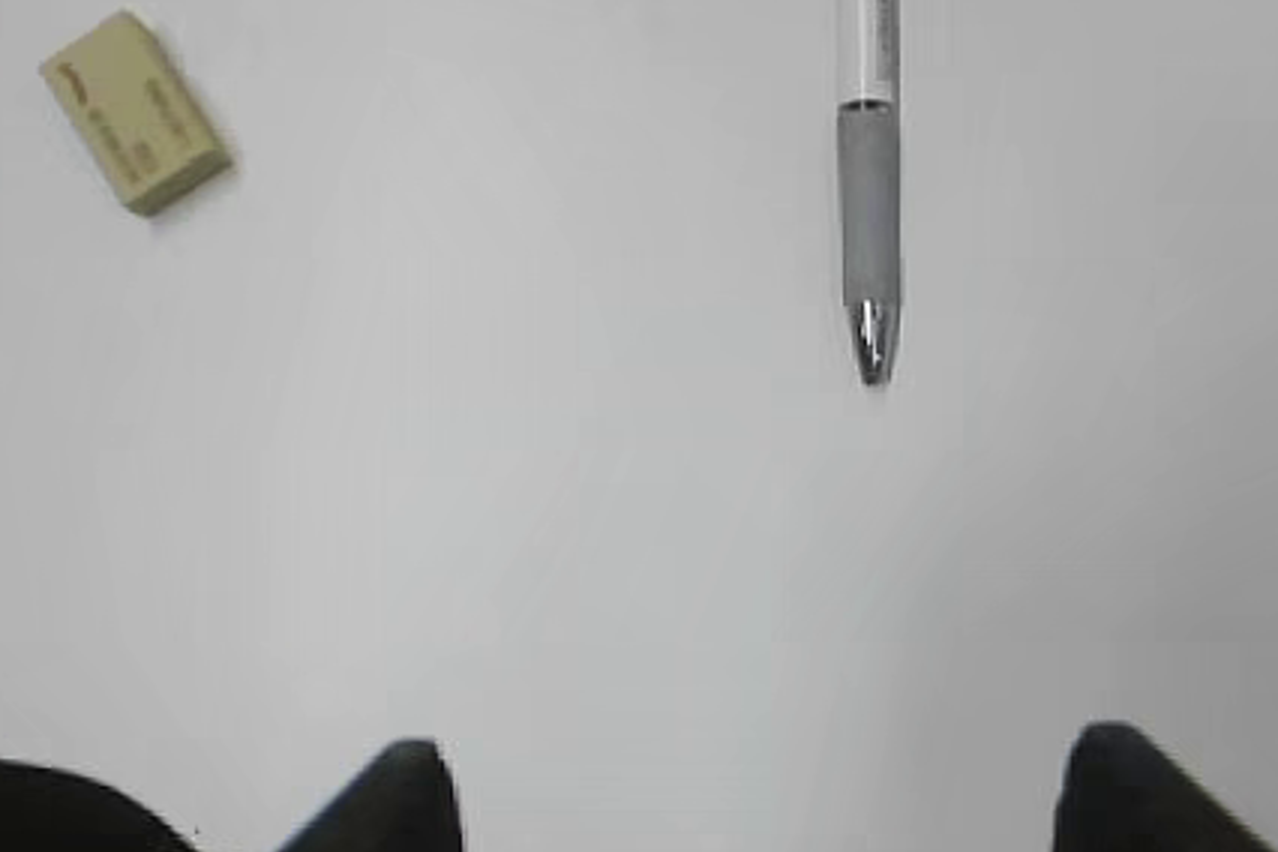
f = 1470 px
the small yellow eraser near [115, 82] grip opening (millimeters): 21
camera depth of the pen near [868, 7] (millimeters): 294
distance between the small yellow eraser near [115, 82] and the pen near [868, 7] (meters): 0.147
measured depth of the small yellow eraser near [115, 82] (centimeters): 28.7
